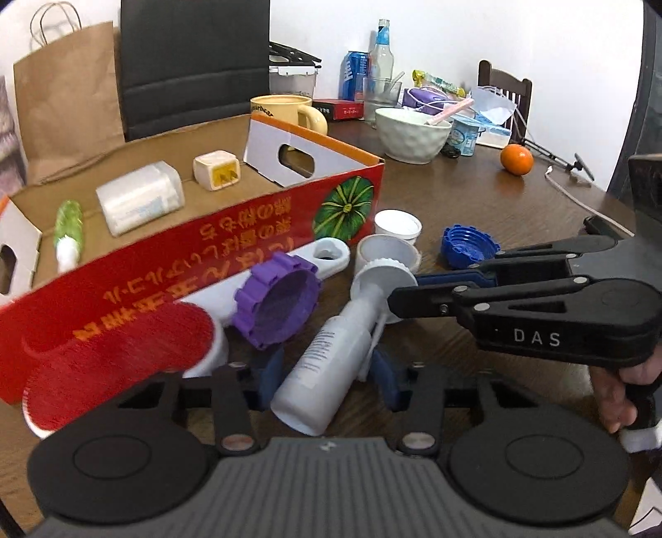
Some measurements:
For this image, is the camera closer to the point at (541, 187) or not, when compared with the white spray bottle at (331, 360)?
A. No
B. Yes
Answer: A. No
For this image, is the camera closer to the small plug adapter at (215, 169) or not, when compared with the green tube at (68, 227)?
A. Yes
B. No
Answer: B. No
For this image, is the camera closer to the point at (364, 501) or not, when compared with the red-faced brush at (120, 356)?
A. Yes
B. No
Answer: A. Yes
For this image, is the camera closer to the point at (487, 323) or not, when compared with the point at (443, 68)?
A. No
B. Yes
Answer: B. Yes
